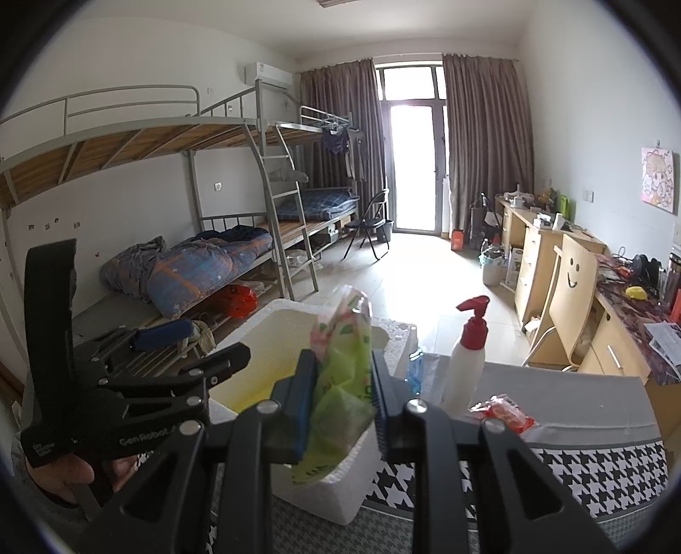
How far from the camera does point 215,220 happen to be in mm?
2363

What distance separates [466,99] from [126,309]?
4140mm

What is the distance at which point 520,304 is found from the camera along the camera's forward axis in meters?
1.60

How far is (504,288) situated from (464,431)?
2.52 m

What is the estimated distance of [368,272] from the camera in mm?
2613

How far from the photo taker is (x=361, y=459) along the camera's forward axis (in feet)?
0.51

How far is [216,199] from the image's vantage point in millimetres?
2465

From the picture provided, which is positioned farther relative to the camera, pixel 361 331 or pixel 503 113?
pixel 503 113

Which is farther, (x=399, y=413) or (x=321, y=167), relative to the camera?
(x=321, y=167)

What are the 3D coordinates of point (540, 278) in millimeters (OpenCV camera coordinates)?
(1288, -80, 1322)

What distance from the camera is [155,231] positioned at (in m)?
1.88

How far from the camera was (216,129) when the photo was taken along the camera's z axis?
1453 millimetres

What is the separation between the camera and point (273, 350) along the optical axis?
0.30 meters

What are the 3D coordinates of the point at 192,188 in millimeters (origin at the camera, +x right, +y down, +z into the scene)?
(-1466, -1011, 2141)

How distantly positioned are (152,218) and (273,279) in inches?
51.32

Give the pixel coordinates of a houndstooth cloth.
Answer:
(596, 473)

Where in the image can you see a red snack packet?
[502,413]

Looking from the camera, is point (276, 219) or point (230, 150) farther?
point (230, 150)

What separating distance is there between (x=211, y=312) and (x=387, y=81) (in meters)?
3.74
